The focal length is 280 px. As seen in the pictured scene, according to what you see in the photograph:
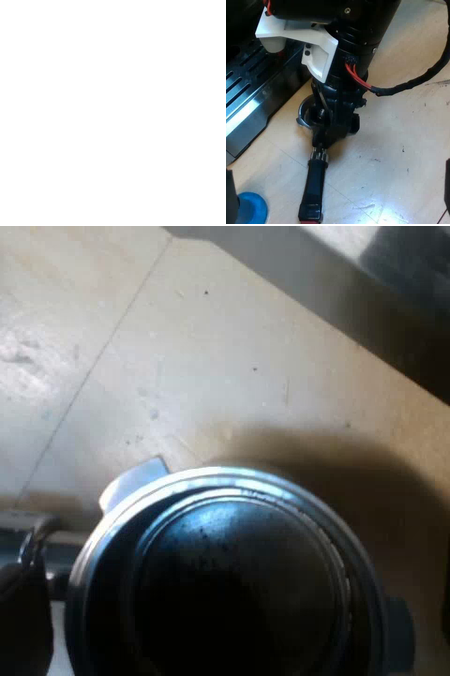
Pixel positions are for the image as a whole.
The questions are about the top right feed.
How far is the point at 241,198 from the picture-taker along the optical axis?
0.313 m

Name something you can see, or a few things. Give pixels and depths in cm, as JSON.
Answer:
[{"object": "holder", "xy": [319, 155], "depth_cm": 34.6}, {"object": "dark handle", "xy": [315, 179], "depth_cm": 33.0}, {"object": "blue tamper", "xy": [252, 210], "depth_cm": 31.5}]

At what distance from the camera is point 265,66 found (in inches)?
14.84

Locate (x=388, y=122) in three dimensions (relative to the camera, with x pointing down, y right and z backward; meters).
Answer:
(0.015, 0.069, -0.392)

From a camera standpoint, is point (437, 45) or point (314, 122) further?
point (437, 45)

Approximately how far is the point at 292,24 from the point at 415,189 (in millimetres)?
240

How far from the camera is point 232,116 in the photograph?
1.120 ft

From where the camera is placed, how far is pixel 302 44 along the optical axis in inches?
15.44

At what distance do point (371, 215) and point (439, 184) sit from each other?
0.306ft

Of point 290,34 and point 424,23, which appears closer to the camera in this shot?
point 290,34

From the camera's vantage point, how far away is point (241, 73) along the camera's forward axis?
14.61 inches

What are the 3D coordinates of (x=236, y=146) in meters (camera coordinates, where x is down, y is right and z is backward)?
(0.043, -0.126, -0.350)

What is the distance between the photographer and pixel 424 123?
0.391m

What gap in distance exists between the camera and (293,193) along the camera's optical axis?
34.8 cm

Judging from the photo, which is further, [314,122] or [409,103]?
[409,103]

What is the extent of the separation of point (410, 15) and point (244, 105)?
1.039 ft

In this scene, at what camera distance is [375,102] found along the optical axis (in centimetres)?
40.8

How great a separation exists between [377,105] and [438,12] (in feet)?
0.696
